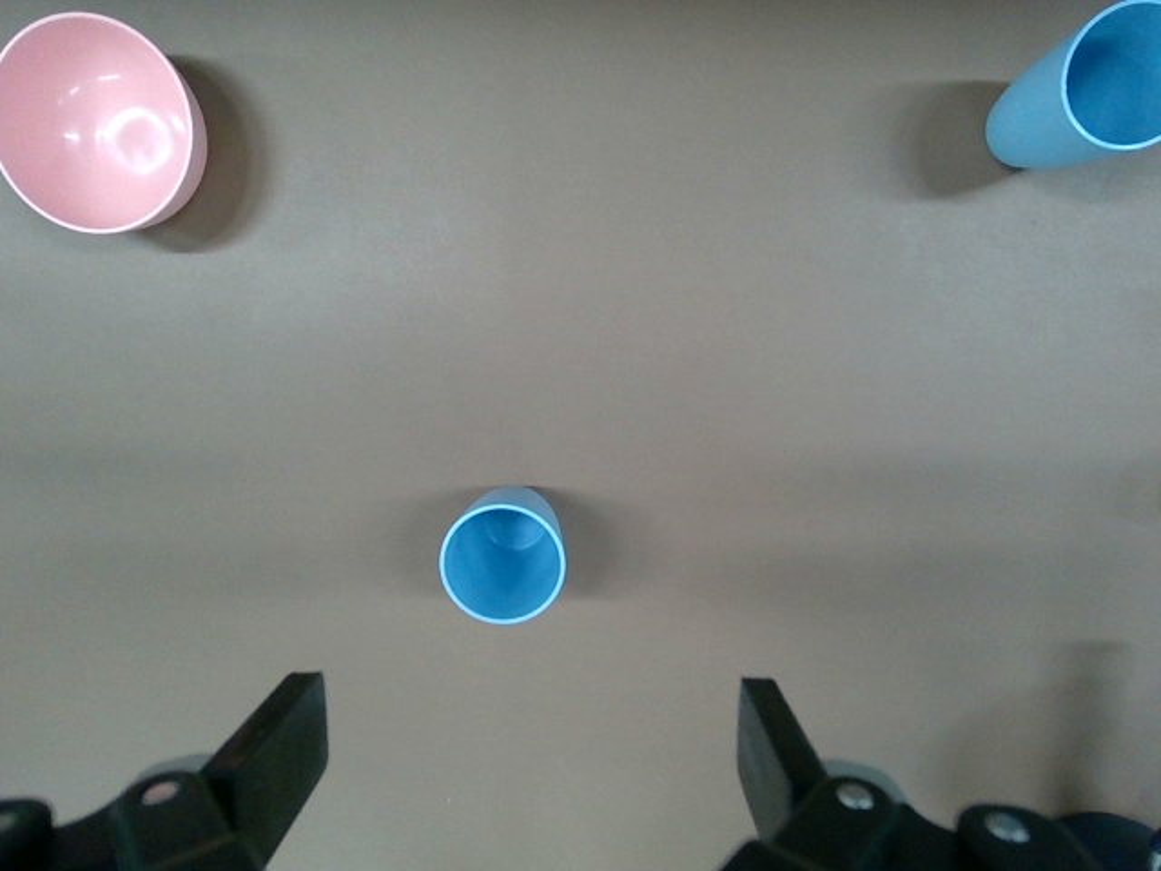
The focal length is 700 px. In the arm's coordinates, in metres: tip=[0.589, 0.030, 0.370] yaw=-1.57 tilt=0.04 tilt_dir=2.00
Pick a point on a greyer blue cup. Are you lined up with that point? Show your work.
Greyer blue cup: at (501, 554)
Where the gripper would land: (585, 451)
Offset right in the image ≈ -0.064 m
Offset up in the image ≈ -0.077 m
Image right, in the arm's axes = (cos(yaw), sin(yaw)) = (cos(-1.57), sin(-1.57)) = (0.001, -1.000)
Image up, in the arm's axes = (-sin(yaw), cos(yaw)) = (1.000, 0.001)
Move = offset right × image right + offset up × image up = -0.064 × (0.001, -1.000) + (-0.077) × (1.000, 0.001) = (-0.077, 0.064) m
New position = tip + move = (0.589, 0.030) + (-0.077, 0.064) = (0.512, 0.094) m
Distance to move = √((-0.077)² + 0.064²) = 0.100 m
Lined up (within 0.02 m)? 0.100 ≥ 0.02, so no
